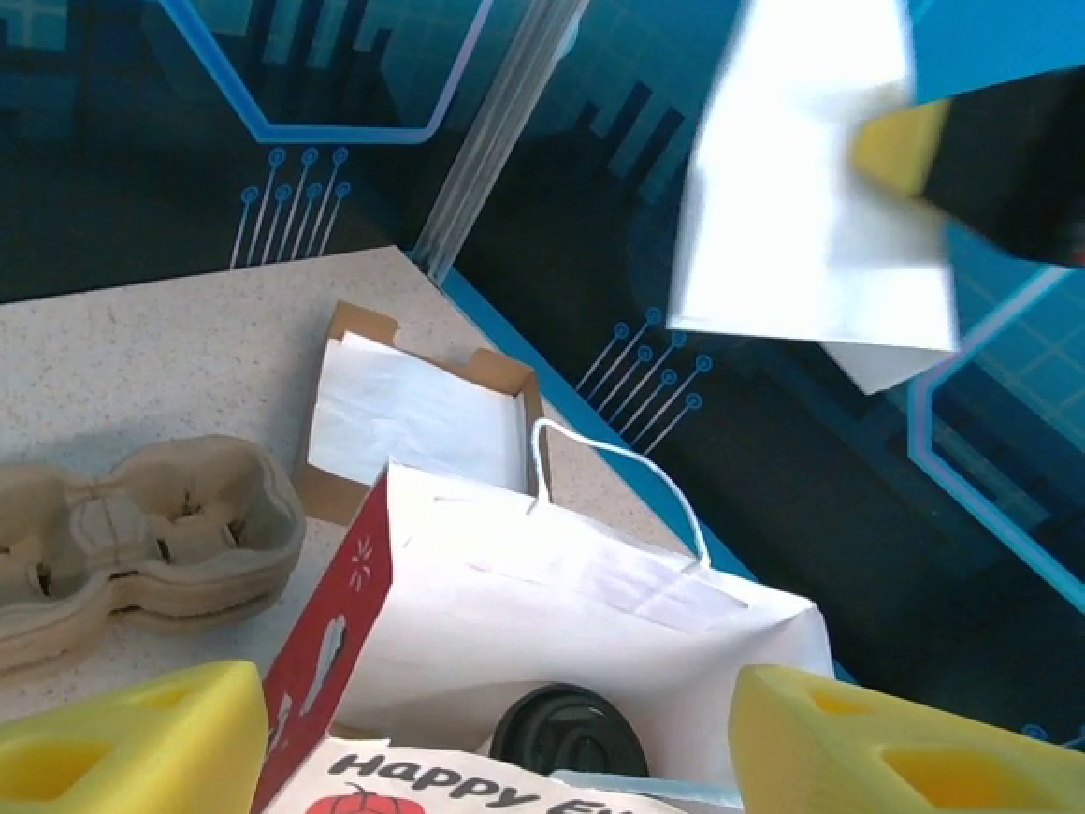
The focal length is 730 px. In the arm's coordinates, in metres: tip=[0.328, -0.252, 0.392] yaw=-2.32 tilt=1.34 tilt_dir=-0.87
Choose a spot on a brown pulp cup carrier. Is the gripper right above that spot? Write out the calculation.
Brown pulp cup carrier: at (14, 560)
Spot straight below the gripper: below the image
Gap right in the image: about -0.138 m
Gap up in the image: about 0.200 m
Image right, in the arm's axes = (cos(yaw), sin(yaw)) = (cos(-2.32), sin(-2.32)) = (-0.681, -0.732)
Image up, in the arm's axes = (-sin(yaw), cos(yaw)) = (0.732, -0.681)
Move = gap right * image right + gap up * image up = -0.138 * (-0.681, -0.732) + 0.200 * (0.732, -0.681) = (0.240, -0.035) m
Target = tip + move = (0.328, -0.252) + (0.240, -0.035) = (0.568, -0.287) m
Length of the move = sqrt(0.240^2 + (-0.035)^2) = 0.243 m
Lined up (within 0.02 m)? 0.243 >= 0.02, so no
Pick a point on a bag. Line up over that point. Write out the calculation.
Bag: at (517, 594)
Spot straight below the gripper: below the image
Gap right in the image: about 0.094 m
Gap up in the image: about 0.154 m
Image right, in the arm's axes = (cos(yaw), sin(yaw)) = (cos(-2.32), sin(-2.32)) = (-0.681, -0.732)
Image up, in the arm's axes = (-sin(yaw), cos(yaw)) = (0.732, -0.681)
Move = gap right * image right + gap up * image up = 0.094 * (-0.681, -0.732) + 0.154 * (0.732, -0.681) = (0.049, -0.174) m
Target = tip + move = (0.328, -0.252) + (0.049, -0.174) = (0.377, -0.426) m
Length of the move = sqrt(0.049^2 + (-0.174)^2) = 0.181 m
Lined up before moving (within 0.02 m)? 0.181 >= 0.02, so no
